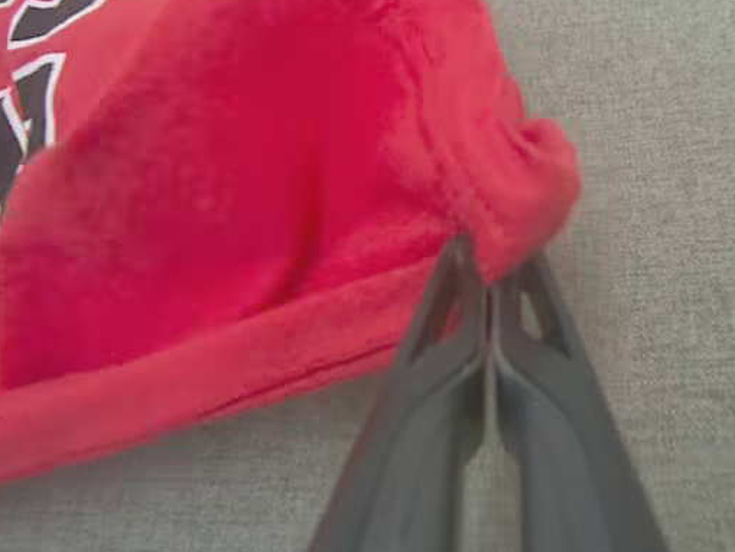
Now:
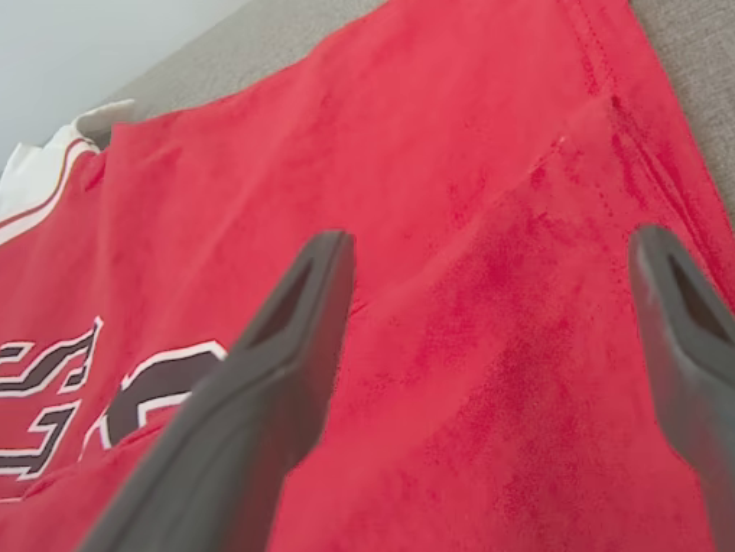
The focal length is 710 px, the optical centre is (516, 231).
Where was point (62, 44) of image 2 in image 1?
out of view
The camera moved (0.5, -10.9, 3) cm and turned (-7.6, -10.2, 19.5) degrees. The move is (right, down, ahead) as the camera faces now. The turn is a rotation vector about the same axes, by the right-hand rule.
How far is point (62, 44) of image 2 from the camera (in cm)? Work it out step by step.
Same point in image 1: out of view, so can't triangulate
Estimated depth ≈ 57.8 cm
